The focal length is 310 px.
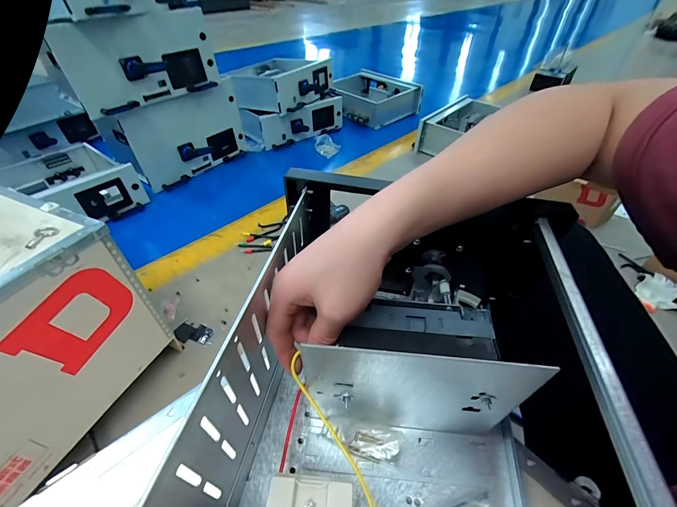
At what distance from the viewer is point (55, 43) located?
1.039 meters

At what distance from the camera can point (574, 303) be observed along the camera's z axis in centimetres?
22.6

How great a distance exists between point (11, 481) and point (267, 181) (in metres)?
1.664

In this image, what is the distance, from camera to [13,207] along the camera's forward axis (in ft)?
1.956

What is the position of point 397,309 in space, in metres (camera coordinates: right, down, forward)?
(0.054, 0.052, 0.281)

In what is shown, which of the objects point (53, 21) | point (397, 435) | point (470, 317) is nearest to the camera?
point (397, 435)

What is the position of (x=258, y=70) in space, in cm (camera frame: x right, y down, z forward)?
(-57.3, -132.0, 220.0)

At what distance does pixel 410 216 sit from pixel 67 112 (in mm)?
2348

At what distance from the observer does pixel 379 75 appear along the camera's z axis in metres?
2.345

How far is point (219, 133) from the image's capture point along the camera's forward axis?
1.660 meters

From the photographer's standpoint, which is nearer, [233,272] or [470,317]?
[470,317]

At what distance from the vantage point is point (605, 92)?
0.284 m

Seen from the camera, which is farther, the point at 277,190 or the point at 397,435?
the point at 277,190

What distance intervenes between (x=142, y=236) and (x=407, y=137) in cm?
162.2

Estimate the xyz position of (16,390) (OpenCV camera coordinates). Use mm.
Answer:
(-550, 235, 522)

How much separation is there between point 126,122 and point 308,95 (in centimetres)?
98.0

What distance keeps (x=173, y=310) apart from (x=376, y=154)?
1.189m

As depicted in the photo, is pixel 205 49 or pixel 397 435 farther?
pixel 205 49

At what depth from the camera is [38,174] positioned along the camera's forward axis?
143.7cm

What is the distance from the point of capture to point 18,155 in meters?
1.661

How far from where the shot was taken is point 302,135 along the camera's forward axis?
1.873 metres

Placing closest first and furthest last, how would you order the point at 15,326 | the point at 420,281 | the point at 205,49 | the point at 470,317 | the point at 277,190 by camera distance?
the point at 420,281 < the point at 470,317 < the point at 15,326 < the point at 205,49 < the point at 277,190

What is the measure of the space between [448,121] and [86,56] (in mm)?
1699
